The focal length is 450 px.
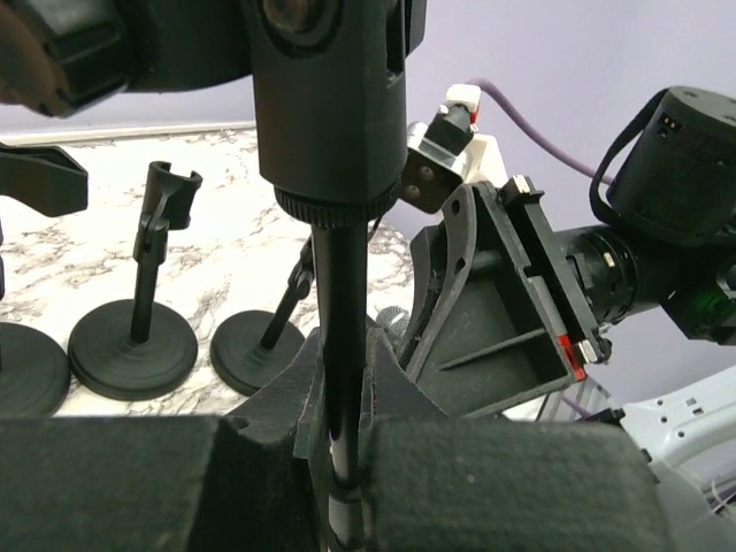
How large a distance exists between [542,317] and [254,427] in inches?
5.54

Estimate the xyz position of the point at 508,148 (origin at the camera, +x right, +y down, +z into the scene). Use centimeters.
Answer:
(22.2, -21.5, 72.8)

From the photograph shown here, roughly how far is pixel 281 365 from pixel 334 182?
1.433ft

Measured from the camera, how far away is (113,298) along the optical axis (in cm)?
46.7

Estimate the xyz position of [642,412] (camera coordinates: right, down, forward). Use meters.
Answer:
(0.274, 0.132, 0.452)

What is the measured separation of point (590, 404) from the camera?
734 mm

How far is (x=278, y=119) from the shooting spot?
70mm

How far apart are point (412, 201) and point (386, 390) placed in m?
0.190

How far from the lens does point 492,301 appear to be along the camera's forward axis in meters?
0.190

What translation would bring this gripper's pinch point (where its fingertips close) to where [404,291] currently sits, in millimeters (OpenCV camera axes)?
(58, -3, 572)

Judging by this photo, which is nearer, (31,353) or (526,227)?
(526,227)

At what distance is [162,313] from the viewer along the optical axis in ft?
1.513

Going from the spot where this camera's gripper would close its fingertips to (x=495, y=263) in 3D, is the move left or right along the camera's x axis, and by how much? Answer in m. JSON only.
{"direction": "right", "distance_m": 0.059}

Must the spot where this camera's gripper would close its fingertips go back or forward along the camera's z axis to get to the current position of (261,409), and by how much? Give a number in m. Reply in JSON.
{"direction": "back", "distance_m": 0.067}

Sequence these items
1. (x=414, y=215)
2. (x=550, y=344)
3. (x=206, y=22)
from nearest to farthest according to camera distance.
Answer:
1. (x=206, y=22)
2. (x=550, y=344)
3. (x=414, y=215)

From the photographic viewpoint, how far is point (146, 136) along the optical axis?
0.698m

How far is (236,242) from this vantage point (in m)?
0.617

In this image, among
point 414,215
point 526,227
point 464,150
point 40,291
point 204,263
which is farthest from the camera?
point 414,215

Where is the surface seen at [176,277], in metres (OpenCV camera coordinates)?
(-0.228, -0.005, 0.524)

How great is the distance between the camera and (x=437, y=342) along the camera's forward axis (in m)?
0.175

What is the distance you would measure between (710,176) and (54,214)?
0.336 m

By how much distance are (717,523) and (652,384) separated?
209 millimetres

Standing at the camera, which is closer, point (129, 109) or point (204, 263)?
point (204, 263)

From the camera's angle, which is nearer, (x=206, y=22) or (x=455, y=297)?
(x=206, y=22)

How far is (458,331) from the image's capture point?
17.9cm

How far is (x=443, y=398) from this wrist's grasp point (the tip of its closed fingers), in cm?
4.5

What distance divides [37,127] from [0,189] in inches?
17.68
